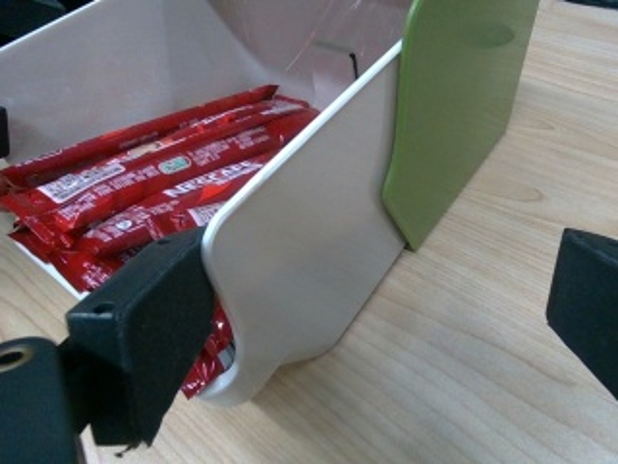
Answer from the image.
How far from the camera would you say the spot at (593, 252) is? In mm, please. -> 76
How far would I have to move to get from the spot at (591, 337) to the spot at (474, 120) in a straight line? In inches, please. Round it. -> 6
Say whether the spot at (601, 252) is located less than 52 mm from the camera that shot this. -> No
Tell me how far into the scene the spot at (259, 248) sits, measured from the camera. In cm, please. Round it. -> 10
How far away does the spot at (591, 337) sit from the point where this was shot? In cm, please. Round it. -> 8
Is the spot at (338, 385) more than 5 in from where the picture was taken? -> Yes
